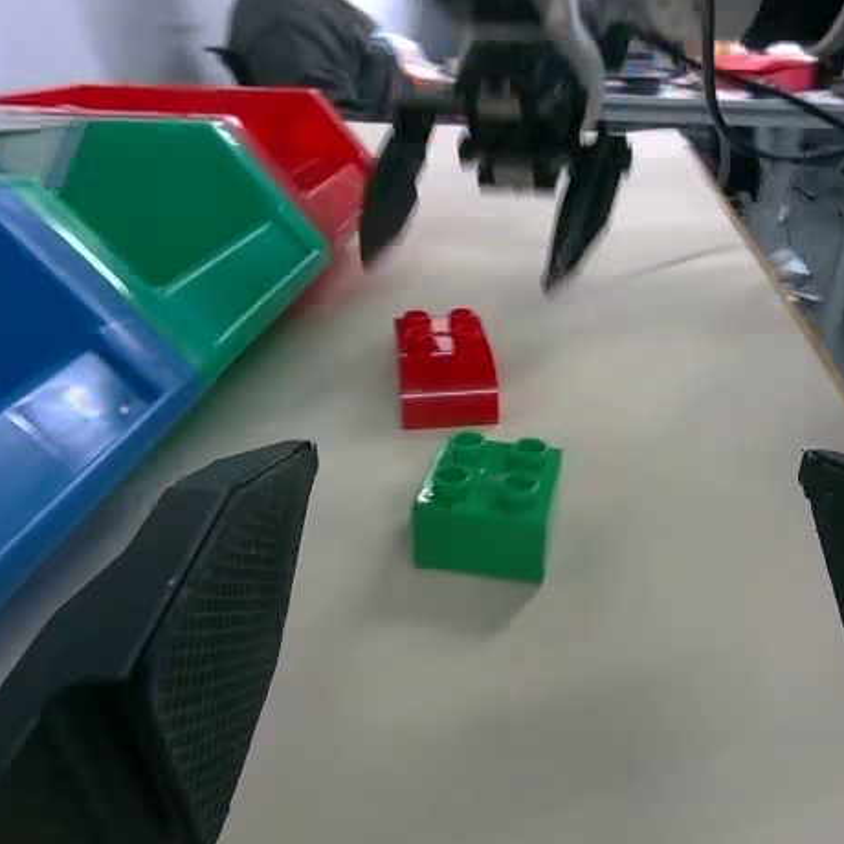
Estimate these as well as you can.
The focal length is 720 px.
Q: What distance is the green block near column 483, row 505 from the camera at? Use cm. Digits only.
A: 17.1
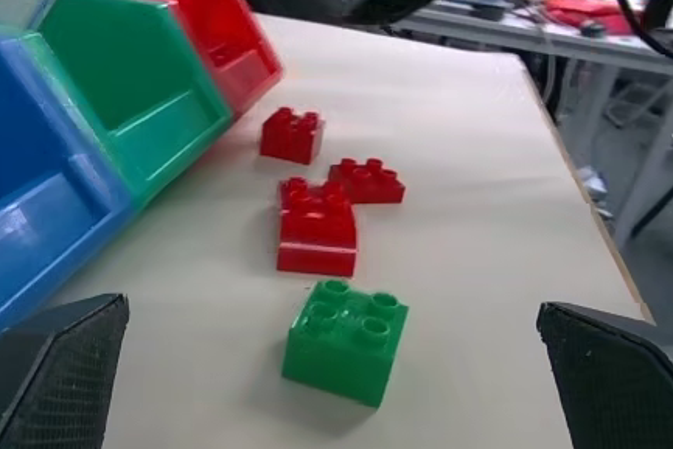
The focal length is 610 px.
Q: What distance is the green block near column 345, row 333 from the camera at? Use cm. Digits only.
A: 18.6
